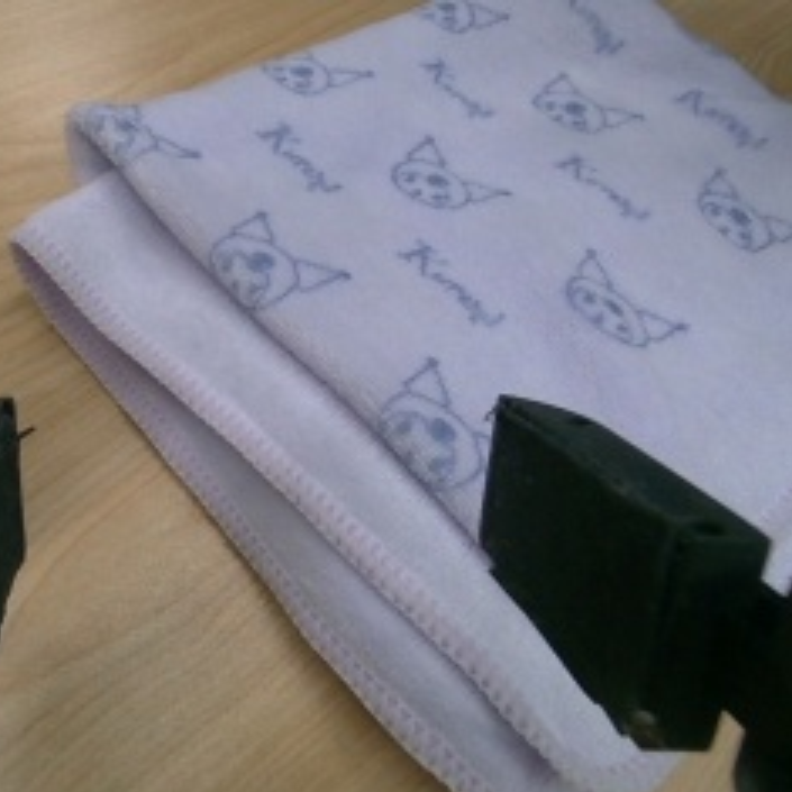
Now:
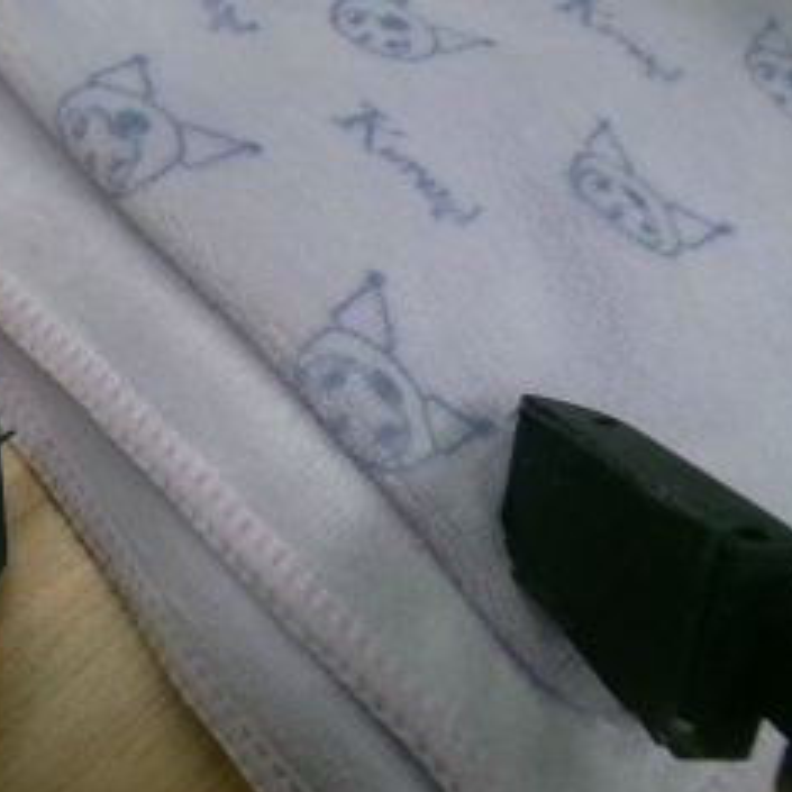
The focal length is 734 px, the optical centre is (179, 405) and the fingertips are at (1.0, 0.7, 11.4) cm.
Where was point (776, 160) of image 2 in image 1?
[721, 275]
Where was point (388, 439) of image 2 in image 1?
[437, 468]
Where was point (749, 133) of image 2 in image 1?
[700, 256]
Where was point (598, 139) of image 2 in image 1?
[586, 265]
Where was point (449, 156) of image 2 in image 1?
[481, 278]
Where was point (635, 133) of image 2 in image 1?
[614, 258]
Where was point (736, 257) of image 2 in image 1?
[690, 347]
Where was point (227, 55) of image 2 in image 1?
[321, 209]
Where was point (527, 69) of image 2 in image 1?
[535, 213]
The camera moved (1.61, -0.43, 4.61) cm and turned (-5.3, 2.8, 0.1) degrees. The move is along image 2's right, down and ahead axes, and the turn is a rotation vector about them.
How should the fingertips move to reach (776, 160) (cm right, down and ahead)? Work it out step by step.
Match in image 1: (721, 275)
Lens distortion: small
Corrected for the turn = (721, 275) rotated by (5.3, -2.8, -0.1) degrees = (678, 208)
Shift in x = 678 - 776 = -98 px
Pixels from centre = 678 - 179 = 499 px
Depth = (focal length * move right - pixels from centre * move ahead) / shift = (734 * 1.61 - 499 * 4.61) / (-98) = (1181.74 - 2300.39) / (-98) = -1118.65 / (-98) = 11.4 cm
Right of the camera: about 9.4 cm
Down from the camera: about -3.9 cm
From the fingertips = (right, down, depth) - fingertips = (9.4, -3.9, 11.4) - (1.0, 0.7, 11.4) = (8.4, -4.6, 0.0) cm
Is that point where the fingertips would close? no
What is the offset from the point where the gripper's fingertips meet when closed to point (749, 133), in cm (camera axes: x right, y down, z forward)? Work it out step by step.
Match in image 1: (700, 256)
Lens distortion: small
Corrected for the turn = (700, 256) rotated by (5.3, -2.8, -0.1) degrees = (659, 189)
Shift in x = 659 - 749 = -90 px
Pixels from centre = 659 - 179 = 480 px
Depth = (focal length * move right - pixels from centre * move ahead) / shift = (734 * 1.61 - 480 * 4.61) / (-90) = (1181.74 - 2212.8) / (-90) = -1031.06 / (-90) = 11.5 cm
Right of the camera: about 9.1 cm
Down from the camera: about -4.3 cm
From the fingertips = (right, down, depth) - fingertips = (9.1, -4.3, 11.5) - (1.0, 0.7, 11.4) = (8.1, -5.0, 0.1) cm
Is that point where the fingertips would close? no
